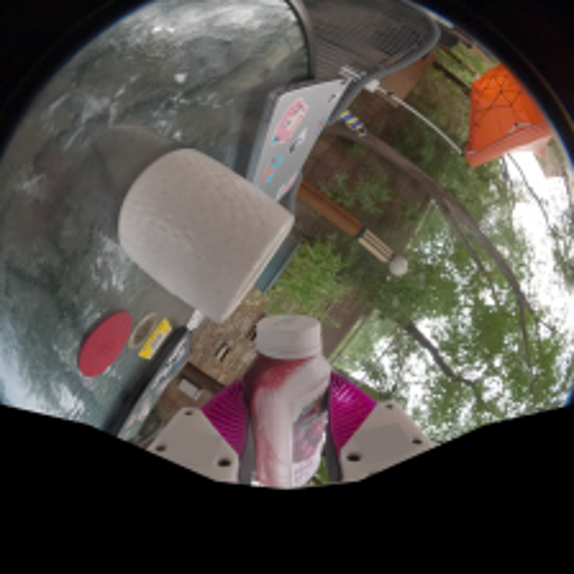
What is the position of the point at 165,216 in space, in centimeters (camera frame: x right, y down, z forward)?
(-6.5, -3.7, 10.1)

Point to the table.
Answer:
(103, 167)

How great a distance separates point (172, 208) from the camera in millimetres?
102

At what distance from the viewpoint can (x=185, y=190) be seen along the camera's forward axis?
0.105 meters

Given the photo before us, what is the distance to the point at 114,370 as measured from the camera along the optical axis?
0.209 m

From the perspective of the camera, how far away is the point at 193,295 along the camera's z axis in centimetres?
11.7

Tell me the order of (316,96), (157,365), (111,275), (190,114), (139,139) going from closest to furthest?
(139,139) → (190,114) → (111,275) → (316,96) → (157,365)

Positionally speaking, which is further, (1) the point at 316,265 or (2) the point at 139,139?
(1) the point at 316,265

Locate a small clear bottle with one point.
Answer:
[288, 390]

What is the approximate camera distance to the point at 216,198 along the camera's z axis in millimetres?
110

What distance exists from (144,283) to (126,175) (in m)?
0.134

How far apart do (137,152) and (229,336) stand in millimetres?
3400

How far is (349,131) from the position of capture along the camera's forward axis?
93.43 inches

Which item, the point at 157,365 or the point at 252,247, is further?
the point at 157,365

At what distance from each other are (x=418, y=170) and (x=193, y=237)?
3.224m

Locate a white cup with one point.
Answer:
(201, 226)

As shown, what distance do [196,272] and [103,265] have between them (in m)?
0.086

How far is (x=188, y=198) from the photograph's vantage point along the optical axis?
10.4 cm

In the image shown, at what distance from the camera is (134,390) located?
33.0 centimetres

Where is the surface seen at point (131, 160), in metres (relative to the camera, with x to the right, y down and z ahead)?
(-0.090, -0.072, 0.088)
